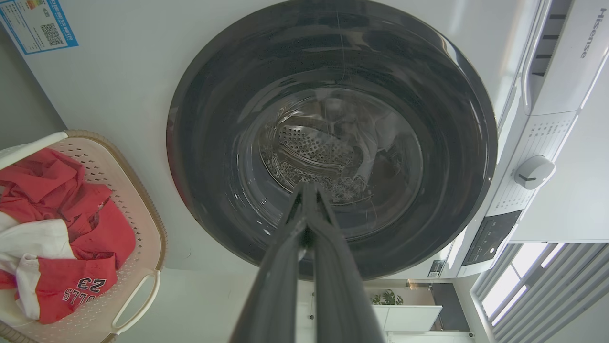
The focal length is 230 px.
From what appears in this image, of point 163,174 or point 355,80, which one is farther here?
point 163,174

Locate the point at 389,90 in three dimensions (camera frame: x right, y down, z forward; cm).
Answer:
(10.7, -10.3, 30.0)

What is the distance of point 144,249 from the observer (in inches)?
17.33

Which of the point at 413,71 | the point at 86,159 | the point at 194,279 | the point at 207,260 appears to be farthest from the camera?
the point at 194,279

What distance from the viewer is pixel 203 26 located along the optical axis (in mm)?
288

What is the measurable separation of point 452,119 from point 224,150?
0.320m

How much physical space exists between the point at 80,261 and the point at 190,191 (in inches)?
7.52

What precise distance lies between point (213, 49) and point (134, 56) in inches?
5.02

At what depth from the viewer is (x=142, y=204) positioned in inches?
16.24

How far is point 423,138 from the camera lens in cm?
32.2

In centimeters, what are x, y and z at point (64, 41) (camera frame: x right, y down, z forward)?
(-33.6, -18.3, 31.2)

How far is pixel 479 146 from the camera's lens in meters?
0.295

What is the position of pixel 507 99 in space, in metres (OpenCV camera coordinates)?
(0.266, -0.094, 0.300)

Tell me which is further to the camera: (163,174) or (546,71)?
(163,174)

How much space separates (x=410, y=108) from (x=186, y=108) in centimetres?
29.8

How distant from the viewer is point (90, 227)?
0.359 meters

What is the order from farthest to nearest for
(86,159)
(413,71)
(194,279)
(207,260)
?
(194,279)
(207,260)
(86,159)
(413,71)

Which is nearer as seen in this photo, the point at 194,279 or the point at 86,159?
the point at 86,159

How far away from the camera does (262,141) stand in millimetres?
387

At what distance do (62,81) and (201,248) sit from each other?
15.42 inches

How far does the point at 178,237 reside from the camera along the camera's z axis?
51.5 cm

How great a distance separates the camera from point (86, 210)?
0.348 meters

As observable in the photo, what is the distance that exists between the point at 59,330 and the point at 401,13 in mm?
633
